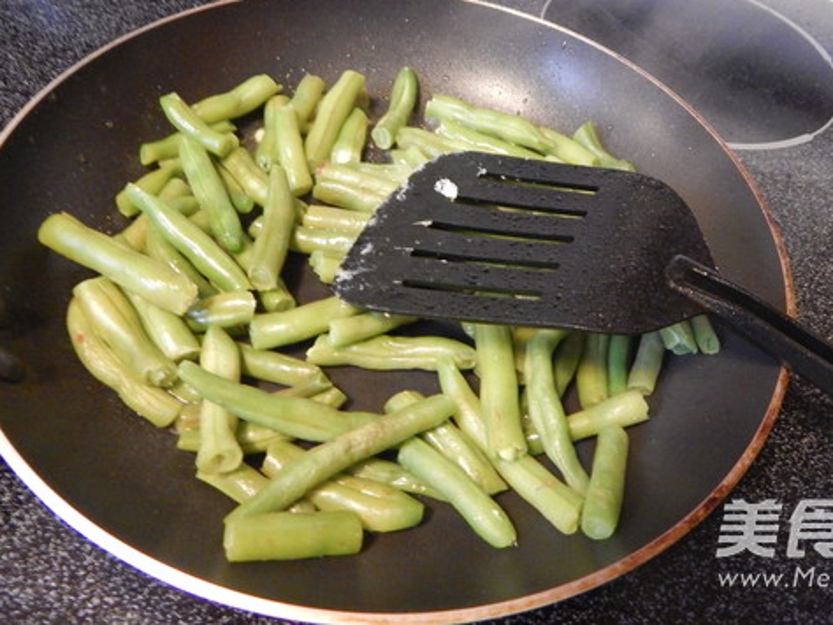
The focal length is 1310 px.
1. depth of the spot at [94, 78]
0.515m
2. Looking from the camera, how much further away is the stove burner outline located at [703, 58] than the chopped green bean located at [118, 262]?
0.149m
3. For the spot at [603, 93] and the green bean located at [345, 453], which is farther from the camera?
the spot at [603, 93]
